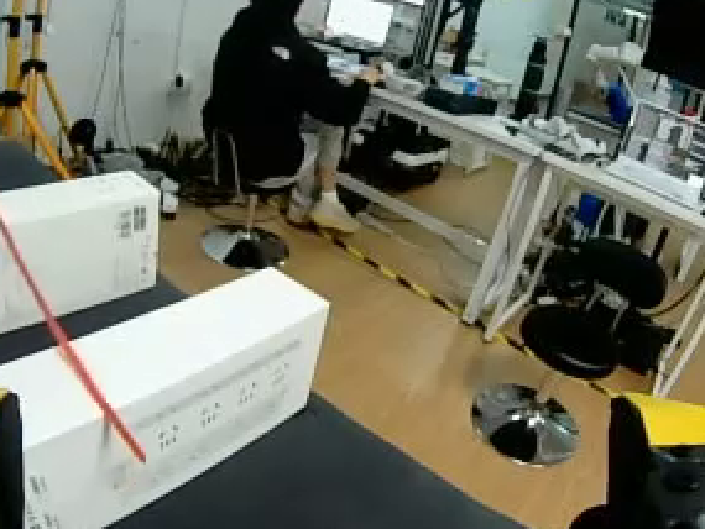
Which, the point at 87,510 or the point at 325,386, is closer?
the point at 87,510

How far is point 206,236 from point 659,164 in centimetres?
185.6

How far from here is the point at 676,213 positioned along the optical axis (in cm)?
142.9

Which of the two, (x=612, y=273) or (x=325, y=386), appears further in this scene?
(x=325, y=386)

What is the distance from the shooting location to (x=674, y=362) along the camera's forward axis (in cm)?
199.6

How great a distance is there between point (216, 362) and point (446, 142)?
3.438 m

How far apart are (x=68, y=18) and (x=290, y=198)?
4.741 feet

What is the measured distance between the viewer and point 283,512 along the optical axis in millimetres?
335

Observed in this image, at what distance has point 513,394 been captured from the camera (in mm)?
1685

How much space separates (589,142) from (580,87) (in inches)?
166.06

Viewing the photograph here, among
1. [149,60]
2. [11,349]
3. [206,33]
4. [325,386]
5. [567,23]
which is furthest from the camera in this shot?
[567,23]

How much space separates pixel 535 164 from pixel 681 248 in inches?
100.67

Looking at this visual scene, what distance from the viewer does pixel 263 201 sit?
2587 millimetres

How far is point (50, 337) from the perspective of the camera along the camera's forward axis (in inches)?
16.23

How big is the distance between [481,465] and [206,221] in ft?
5.221

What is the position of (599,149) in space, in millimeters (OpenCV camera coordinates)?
(855, -363, 1617)

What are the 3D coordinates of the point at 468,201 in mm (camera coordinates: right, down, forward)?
(777, -406, 3404)

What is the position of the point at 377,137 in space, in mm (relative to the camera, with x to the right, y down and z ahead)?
(157, -782, 3154)

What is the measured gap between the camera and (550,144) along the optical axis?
1.663 metres

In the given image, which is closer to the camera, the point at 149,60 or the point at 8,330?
the point at 8,330

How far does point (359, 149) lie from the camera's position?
319.7cm

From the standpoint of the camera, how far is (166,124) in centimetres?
291.4

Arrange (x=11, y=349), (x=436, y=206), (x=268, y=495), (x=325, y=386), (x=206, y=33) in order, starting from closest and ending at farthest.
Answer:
(x=268, y=495)
(x=11, y=349)
(x=325, y=386)
(x=206, y=33)
(x=436, y=206)
